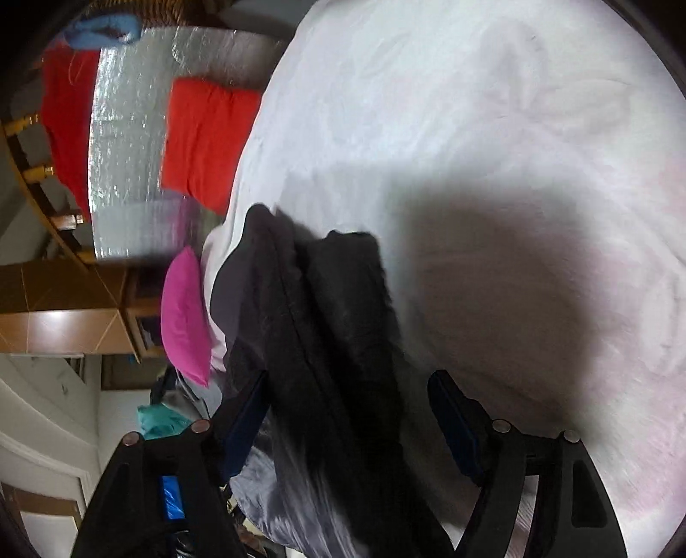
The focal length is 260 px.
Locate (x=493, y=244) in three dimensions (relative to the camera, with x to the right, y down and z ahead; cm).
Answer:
(5.8, -2.3, 9.2)

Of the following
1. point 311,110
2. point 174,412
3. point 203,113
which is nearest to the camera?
point 311,110

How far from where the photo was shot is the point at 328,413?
9.9 centimetres

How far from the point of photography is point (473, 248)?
0.100m

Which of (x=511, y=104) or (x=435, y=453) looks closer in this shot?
(x=511, y=104)

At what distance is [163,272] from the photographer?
102.8cm

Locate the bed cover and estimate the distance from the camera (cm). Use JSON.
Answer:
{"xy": [513, 128], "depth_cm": 7.5}

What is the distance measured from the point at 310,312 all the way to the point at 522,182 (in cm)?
11.6

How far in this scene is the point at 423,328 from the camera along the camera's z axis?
0.408 ft

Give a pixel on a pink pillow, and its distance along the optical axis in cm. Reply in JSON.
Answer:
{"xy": [185, 316], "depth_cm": 62.2}

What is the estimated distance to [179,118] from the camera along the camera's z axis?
0.531 meters

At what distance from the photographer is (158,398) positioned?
93.0cm

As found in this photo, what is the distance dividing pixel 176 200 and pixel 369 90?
99.2cm

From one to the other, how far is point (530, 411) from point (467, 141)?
0.118 meters

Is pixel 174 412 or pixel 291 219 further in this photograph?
pixel 174 412

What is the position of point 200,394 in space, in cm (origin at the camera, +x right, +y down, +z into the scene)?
(-56.2, 35.0, 84.9)

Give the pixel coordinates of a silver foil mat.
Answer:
[129,150]

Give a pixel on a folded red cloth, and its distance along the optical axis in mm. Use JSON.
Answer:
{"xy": [205, 137], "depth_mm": 561}

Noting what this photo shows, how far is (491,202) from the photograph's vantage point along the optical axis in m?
0.090

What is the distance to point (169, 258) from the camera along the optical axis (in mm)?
999

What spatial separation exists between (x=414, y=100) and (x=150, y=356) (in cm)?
156.2
